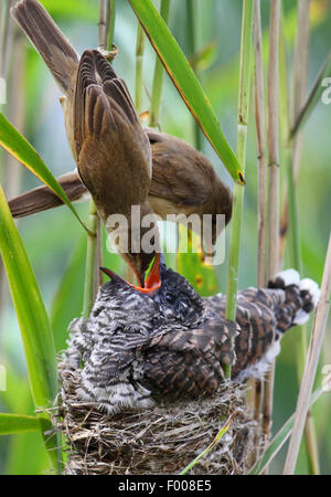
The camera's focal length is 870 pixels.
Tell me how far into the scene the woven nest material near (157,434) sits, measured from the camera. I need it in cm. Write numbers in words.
Thirty-seven centimetres.

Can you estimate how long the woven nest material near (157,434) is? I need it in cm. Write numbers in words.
Eight centimetres.

